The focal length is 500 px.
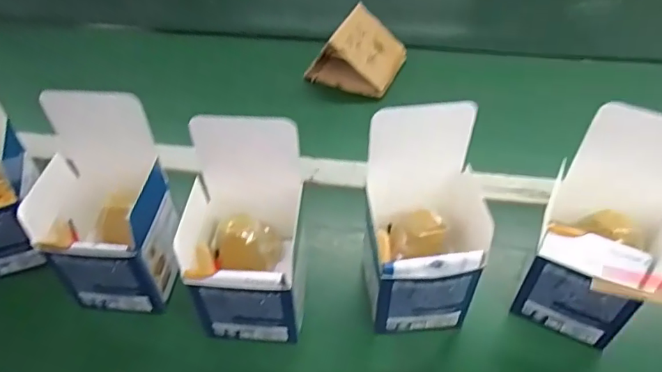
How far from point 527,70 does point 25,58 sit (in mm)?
898

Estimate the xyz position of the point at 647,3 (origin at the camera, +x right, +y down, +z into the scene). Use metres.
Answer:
(0.528, -0.306, 0.834)

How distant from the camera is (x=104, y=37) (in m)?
0.900

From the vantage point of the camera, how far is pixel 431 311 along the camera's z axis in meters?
0.411

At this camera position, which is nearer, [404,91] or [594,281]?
[594,281]

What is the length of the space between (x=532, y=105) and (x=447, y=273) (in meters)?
0.642

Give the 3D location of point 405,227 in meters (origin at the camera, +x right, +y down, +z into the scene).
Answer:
(0.061, 0.034, 0.410)

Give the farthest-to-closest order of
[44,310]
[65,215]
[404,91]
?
[404,91] > [44,310] > [65,215]

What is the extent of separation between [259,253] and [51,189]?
182 mm

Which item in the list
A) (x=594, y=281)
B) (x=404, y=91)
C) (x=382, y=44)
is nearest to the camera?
(x=594, y=281)

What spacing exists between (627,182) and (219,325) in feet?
1.159

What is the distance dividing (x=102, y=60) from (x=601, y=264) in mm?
912

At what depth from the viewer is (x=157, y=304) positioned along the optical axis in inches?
18.10

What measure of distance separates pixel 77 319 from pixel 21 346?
0.205ft

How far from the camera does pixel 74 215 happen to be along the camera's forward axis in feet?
1.434

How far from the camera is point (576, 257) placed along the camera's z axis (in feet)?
1.310

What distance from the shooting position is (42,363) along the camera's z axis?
0.486 metres

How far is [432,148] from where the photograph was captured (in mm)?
392

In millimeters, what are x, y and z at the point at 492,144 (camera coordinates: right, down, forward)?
(306, -78, 944)

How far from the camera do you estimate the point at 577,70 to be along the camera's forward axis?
87.9cm

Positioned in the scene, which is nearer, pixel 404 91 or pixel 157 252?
pixel 157 252

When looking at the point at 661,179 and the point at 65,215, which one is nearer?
the point at 661,179

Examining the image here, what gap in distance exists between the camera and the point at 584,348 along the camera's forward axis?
1.431ft
